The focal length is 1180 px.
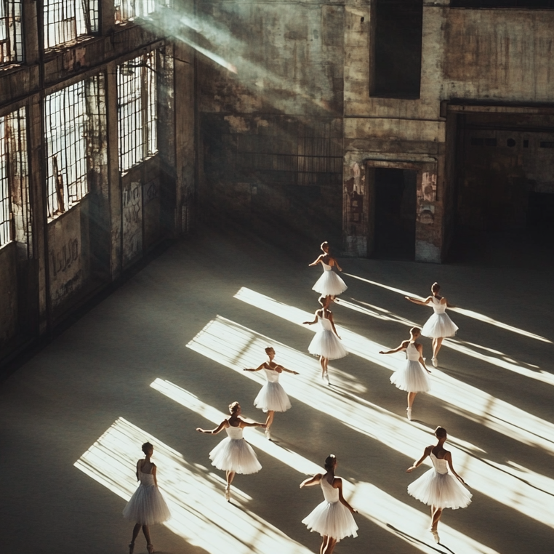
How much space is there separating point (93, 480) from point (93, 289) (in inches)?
360

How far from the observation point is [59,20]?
23.0 meters

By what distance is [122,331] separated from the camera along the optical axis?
920 inches

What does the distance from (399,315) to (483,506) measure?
28.0ft

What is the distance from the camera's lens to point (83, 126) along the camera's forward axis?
24.7 metres

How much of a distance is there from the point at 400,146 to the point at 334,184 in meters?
2.82

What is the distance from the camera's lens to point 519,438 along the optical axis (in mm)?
18964

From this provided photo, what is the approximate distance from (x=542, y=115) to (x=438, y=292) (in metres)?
8.31

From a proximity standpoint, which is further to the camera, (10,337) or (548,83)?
(548,83)

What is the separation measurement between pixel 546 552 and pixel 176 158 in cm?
1641

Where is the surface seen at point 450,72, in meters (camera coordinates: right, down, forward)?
(4.01, -4.73, 27.33)

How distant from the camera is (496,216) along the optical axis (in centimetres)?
3128

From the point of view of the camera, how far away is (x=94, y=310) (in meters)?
24.6

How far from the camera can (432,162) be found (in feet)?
90.8

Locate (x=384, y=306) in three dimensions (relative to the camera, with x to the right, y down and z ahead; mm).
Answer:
(2318, 632, 25415)

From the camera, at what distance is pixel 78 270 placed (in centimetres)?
2502

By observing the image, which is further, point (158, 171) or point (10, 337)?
point (158, 171)

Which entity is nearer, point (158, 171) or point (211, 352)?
point (211, 352)

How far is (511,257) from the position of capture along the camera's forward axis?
1140 inches

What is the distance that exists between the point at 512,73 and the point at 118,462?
14223 mm

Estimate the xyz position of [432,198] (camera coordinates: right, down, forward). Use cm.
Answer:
(368, -186, 2792)
